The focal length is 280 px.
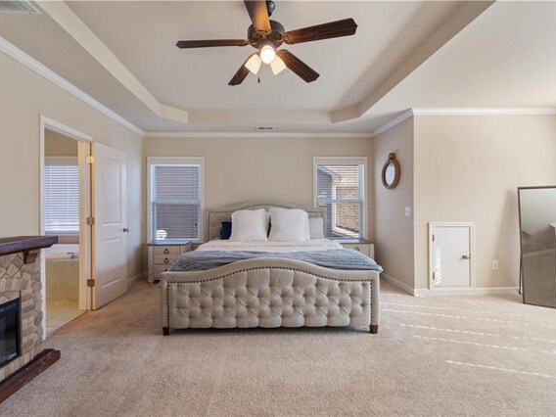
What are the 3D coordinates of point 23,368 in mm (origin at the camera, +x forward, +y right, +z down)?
(2038, -1903, 1197)

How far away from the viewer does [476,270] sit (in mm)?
4115

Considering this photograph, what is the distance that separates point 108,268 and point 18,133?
1958 mm

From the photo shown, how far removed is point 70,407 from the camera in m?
1.76

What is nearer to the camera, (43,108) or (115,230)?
(43,108)

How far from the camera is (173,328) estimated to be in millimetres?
2810

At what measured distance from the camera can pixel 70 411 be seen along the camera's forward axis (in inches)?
67.7

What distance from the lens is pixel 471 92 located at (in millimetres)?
3451

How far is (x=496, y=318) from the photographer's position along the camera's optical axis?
10.8 feet

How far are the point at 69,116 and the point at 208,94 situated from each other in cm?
163

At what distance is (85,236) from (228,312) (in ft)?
6.78

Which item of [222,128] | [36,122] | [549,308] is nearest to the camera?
[36,122]

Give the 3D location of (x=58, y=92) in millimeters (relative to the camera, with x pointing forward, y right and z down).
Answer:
(2798, -2248, -1185)

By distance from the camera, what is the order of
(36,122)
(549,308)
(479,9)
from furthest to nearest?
(549,308) → (36,122) → (479,9)

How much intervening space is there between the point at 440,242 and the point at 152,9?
423 centimetres

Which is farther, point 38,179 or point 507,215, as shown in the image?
point 507,215

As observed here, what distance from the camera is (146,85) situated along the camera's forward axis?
11.3 feet

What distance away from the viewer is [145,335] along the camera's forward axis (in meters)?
2.75

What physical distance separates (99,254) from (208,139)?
2.62 metres

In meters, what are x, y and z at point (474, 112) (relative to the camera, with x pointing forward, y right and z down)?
(4.07, 2.70, -1.33)

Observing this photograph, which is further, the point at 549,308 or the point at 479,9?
the point at 549,308

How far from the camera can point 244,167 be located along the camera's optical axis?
5.10m

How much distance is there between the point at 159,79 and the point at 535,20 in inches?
136
